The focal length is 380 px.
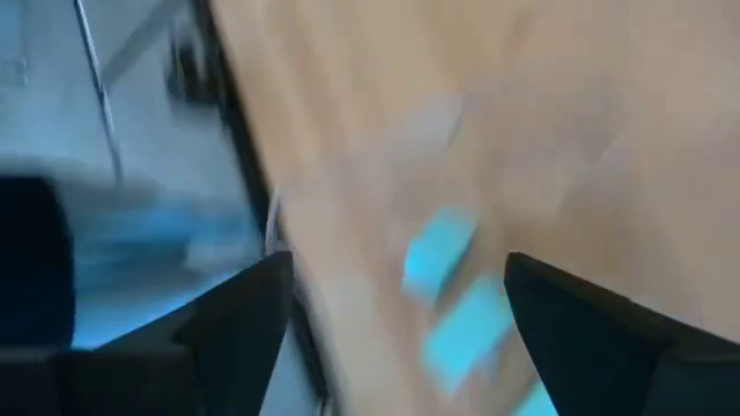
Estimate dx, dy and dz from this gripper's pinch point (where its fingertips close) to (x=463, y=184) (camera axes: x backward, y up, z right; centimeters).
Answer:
(-14.9, 3.3, 5.4)

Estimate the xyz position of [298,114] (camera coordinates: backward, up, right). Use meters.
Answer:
(-0.330, 0.079, -0.061)

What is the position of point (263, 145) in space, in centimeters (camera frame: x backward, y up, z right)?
(-35.3, 5.7, -9.9)

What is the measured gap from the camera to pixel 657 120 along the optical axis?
0.664 ft

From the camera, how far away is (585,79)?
219mm

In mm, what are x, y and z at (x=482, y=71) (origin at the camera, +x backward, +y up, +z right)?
(-249, 89, 76)

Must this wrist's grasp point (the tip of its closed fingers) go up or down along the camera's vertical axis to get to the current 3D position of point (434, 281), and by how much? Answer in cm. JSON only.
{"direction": "down", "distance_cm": 3.6}

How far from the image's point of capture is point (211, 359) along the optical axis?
0.060m

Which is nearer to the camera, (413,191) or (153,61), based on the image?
(413,191)

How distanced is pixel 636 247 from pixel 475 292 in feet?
0.316

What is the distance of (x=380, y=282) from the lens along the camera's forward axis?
292mm

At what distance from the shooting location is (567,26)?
0.223 metres

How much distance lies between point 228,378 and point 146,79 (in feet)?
6.950

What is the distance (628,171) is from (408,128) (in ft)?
0.460

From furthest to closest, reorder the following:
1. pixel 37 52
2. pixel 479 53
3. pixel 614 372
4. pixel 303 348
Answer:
pixel 37 52
pixel 303 348
pixel 479 53
pixel 614 372

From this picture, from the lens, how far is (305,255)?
13.00 inches

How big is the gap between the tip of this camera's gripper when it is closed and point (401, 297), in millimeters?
183

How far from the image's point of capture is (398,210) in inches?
11.14

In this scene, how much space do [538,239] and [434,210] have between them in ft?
0.233

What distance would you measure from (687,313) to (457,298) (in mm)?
126

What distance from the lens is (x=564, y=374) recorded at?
0.265ft

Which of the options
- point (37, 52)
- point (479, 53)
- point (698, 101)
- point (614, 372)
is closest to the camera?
point (614, 372)

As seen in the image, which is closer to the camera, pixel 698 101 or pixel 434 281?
pixel 698 101

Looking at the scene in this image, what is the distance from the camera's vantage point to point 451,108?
260 mm

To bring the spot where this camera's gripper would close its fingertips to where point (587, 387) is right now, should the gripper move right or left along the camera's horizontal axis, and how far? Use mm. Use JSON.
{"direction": "right", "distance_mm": 33}

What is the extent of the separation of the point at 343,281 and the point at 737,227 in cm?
24.5

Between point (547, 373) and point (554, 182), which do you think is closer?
point (547, 373)
